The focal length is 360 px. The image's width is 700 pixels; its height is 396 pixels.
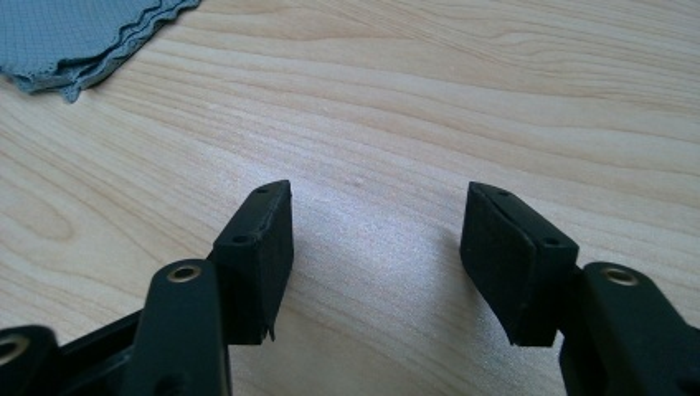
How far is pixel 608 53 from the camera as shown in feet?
0.51

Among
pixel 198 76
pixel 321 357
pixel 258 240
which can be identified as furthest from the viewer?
pixel 198 76

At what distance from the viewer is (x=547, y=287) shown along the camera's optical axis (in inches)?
2.67

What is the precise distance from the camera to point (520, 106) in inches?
5.47

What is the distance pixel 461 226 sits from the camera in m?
0.11

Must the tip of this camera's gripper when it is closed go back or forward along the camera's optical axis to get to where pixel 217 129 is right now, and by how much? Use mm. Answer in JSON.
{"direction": "forward", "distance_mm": 21}

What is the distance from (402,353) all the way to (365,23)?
0.14 meters

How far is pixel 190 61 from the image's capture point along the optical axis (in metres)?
0.15

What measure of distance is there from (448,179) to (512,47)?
0.08 metres

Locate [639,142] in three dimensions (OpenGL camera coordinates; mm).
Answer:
(107, 21, -131)

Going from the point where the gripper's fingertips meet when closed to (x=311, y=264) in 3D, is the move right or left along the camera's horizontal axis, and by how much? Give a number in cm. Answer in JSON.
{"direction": "left", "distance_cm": 2.0}

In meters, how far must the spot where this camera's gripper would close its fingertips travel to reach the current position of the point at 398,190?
0.02

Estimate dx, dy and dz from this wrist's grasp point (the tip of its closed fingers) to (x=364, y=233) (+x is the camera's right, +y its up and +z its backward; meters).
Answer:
(-0.004, -0.003, -0.001)

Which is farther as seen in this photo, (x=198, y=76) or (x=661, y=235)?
(x=198, y=76)

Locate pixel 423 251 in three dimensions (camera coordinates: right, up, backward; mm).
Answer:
(23, -16, -110)

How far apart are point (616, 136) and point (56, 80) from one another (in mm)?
213

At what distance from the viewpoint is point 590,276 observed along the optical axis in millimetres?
64

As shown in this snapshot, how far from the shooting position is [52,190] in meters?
0.12

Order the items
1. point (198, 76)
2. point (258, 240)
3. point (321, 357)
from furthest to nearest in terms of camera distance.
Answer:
point (198, 76)
point (321, 357)
point (258, 240)

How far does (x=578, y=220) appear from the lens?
11.5cm

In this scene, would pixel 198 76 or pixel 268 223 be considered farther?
pixel 198 76

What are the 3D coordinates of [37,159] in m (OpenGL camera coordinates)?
(-0.111, 0.014, -0.126)

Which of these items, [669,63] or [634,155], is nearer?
[634,155]

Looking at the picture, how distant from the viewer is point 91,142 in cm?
13.0

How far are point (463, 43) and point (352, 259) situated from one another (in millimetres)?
110

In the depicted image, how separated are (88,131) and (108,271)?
0.06 meters

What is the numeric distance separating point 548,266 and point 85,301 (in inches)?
4.76
